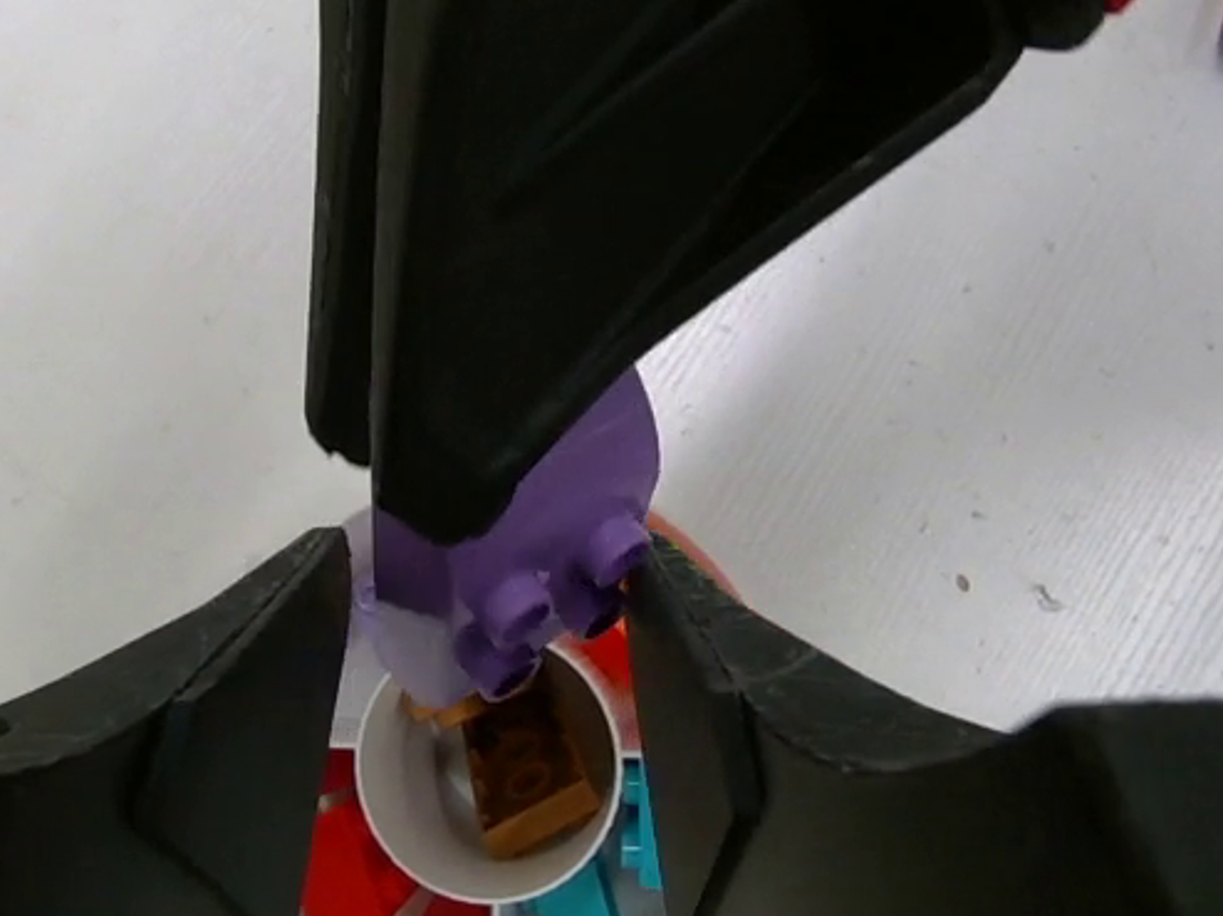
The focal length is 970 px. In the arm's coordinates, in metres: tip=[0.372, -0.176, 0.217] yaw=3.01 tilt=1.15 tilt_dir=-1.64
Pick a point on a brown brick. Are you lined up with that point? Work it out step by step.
Brown brick: pixel (531, 773)
Spot straight below the gripper: (478, 550)
Offset right in the picture ~ -0.007 m (measured parallel to the ground, though from here the point appears right of the landing spot)
Offset up in the picture ~ -0.041 m
Picture right, in the arm's axes = (cos(yaw), sin(yaw)) = (cos(3.01), sin(3.01)) = (-0.991, 0.131)
Picture up, in the arm's axes = (-sin(yaw), cos(yaw)) = (-0.131, -0.991)
Move = offset right * picture right + offset up * picture up = -0.007 * (-0.991, 0.131) + (-0.041) * (-0.131, -0.991) = (0.012, 0.040) m
Goal = tip + move = (0.372, -0.176) + (0.012, 0.040) = (0.384, -0.136) m
Length of the move = sqrt(0.012**2 + 0.040**2) = 0.042 m
Lined up (within 0.02 m)? 0.042 >= 0.02, so no
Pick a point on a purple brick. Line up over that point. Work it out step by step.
Purple brick: pixel (511, 555)
Spot straight below the gripper: (478, 550)
Offset right in the picture ~ 0.009 m
Offset up in the picture ~ -0.004 m
Picture right, in the arm's axes = (cos(yaw), sin(yaw)) = (cos(3.01), sin(3.01)) = (-0.991, 0.131)
Picture up, in the arm's axes = (-sin(yaw), cos(yaw)) = (-0.131, -0.991)
Move = offset right * picture right + offset up * picture up = 0.009 * (-0.991, 0.131) + (-0.004) * (-0.131, -0.991) = (-0.008, 0.005) m
Goal = tip + move = (0.372, -0.176) + (-0.008, 0.005) = (0.364, -0.171) m
Length of the move = sqrt((-0.008)**2 + 0.005**2) = 0.009 m
Lined up to begin with (within 0.02 m)? 0.009 < 0.02, so yes
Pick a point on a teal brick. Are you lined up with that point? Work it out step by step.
Teal brick: pixel (580, 914)
Spot straight below the gripper: (478, 550)
Offset right in the picture ~ 0.005 m
Offset up in the picture ~ -0.079 m
Picture right, in the arm's axes = (cos(yaw), sin(yaw)) = (cos(3.01), sin(3.01)) = (-0.991, 0.131)
Picture up, in the arm's axes = (-sin(yaw), cos(yaw)) = (-0.131, -0.991)
Move = offset right * picture right + offset up * picture up = 0.005 * (-0.991, 0.131) + (-0.079) * (-0.131, -0.991) = (0.005, 0.079) m
Goal = tip + move = (0.372, -0.176) + (0.005, 0.079) = (0.377, -0.097) m
Length of the move = sqrt(0.005**2 + 0.079**2) = 0.079 m
Lined up (within 0.02 m)? 0.079 >= 0.02, so no
